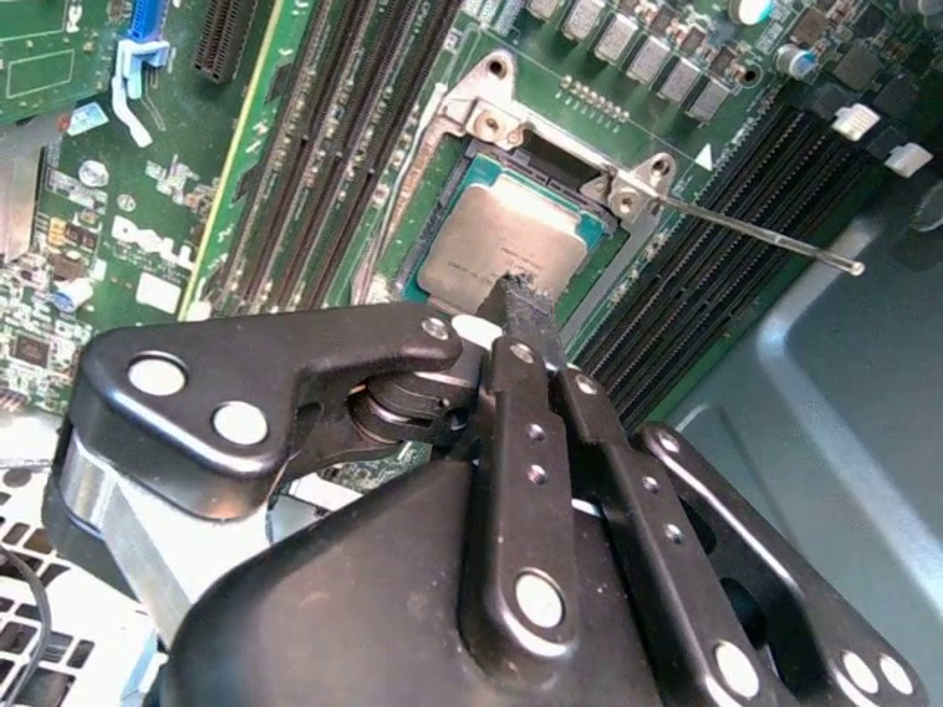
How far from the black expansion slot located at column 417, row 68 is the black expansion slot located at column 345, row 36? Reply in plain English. As the crow flies, the black expansion slot located at column 345, row 36 to the black expansion slot located at column 417, row 68 is 2.0cm.
